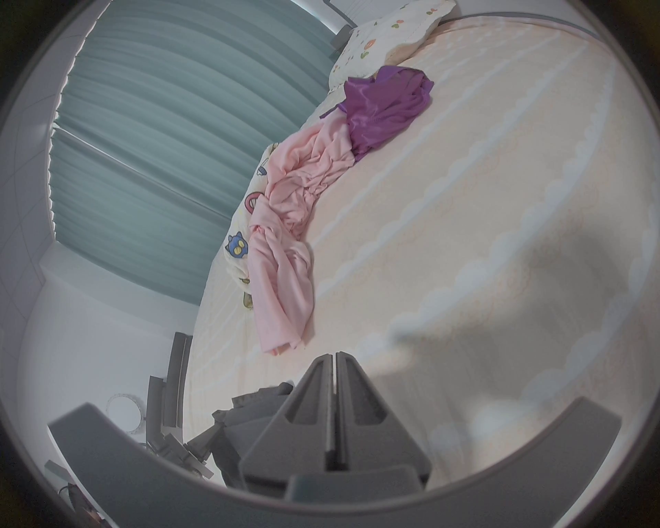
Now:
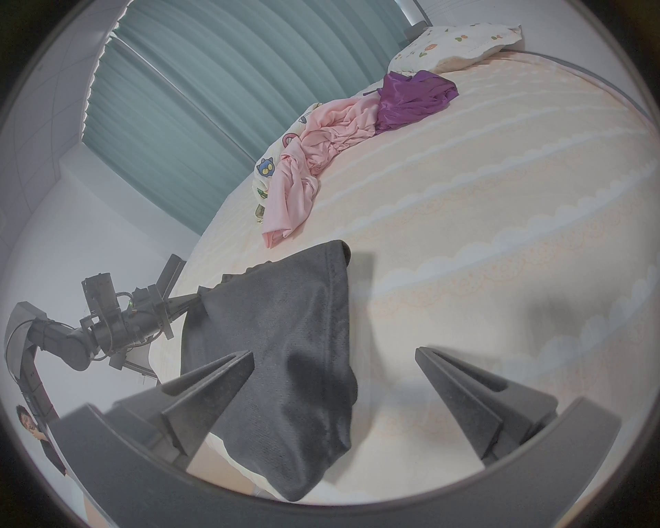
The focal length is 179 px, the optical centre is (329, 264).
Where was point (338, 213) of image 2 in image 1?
[358, 303]
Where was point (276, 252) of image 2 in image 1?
[289, 364]
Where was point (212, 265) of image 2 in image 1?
[217, 359]
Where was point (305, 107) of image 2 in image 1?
[260, 152]
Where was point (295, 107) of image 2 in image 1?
[251, 154]
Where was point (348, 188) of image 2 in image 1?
[357, 256]
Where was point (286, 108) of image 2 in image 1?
[243, 157]
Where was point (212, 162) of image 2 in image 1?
[188, 232]
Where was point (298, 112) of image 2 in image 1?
[256, 160]
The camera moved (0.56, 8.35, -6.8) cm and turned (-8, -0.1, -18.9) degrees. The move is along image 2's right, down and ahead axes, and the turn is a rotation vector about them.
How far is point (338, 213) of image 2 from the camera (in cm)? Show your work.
Match in image 1: (358, 303)
Lens distortion: small
Without the rotation = (358, 303) rotated by (8, 0.1, 18.9) degrees = (348, 285)
Shift in y = 285 − 213 = 72 px
Pixels from centre = 285 − 264 = 21 px
Depth = (focal length × move down − pixels from centre × move ahead) / shift = (179 × 8.35 − 21 × (-6.8)) / 72 = (1494.65 − (-142.8)) / 72 = 1637.45 / 72 = 22.7 cm
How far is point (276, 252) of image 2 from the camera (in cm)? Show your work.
Match in image 1: (289, 364)
Lens distortion: too large to triangulate
Estimated depth ≈ 26.5 cm
